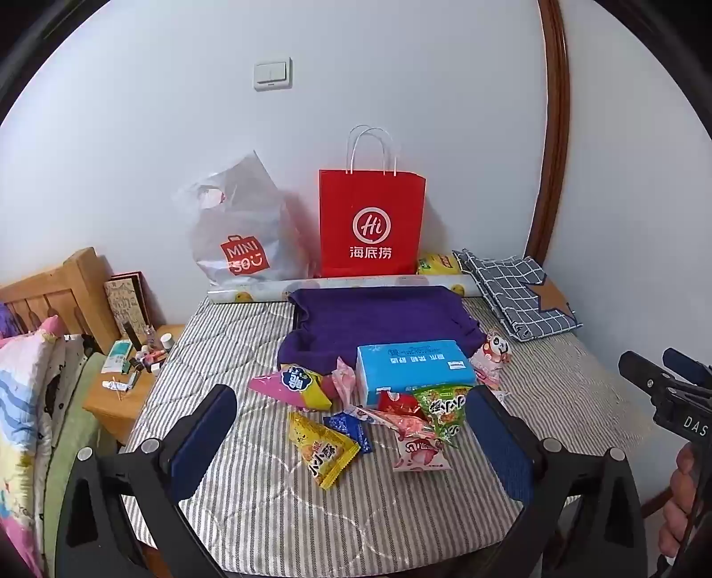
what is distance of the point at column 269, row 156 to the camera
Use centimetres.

55.7 cm

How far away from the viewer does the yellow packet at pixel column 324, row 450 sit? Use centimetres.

26.1 cm

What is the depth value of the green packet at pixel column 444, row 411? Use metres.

0.273 m

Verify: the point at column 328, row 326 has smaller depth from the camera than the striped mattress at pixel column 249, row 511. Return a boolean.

false

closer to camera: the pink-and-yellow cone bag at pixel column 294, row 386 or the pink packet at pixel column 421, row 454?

the pink packet

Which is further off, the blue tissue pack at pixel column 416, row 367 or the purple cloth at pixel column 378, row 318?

the purple cloth

